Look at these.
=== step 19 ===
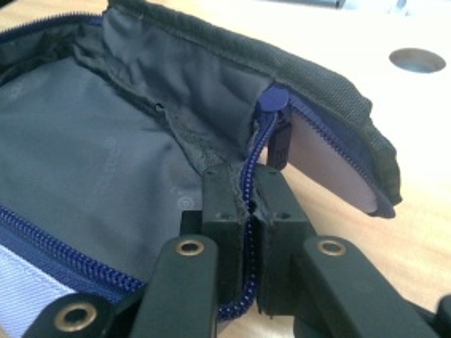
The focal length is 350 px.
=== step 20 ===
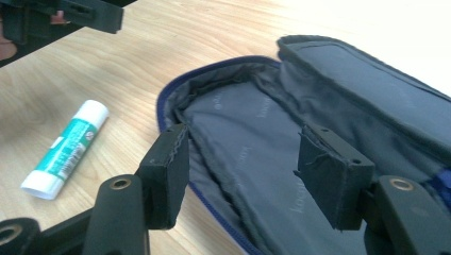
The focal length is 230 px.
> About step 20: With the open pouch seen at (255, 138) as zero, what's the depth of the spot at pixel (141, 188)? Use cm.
-13.8
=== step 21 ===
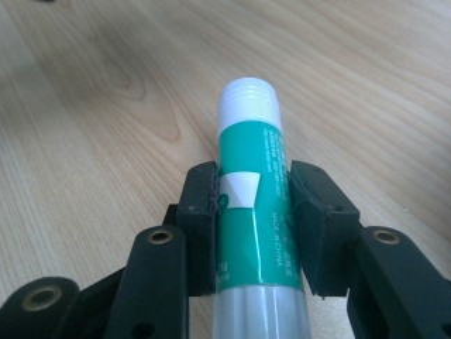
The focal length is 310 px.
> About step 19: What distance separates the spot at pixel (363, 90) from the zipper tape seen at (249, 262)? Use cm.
28.0
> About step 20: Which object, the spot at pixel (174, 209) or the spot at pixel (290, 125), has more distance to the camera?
spot at pixel (290, 125)
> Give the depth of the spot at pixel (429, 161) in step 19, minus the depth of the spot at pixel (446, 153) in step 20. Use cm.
12.4
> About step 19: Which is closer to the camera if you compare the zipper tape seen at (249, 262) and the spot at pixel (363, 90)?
zipper tape seen at (249, 262)
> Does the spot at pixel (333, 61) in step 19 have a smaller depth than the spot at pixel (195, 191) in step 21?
No.
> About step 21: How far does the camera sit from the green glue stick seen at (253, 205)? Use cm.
8.6
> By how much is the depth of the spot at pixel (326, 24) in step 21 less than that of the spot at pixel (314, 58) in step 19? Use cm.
16.6
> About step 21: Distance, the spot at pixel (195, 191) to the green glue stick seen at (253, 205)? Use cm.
1.7
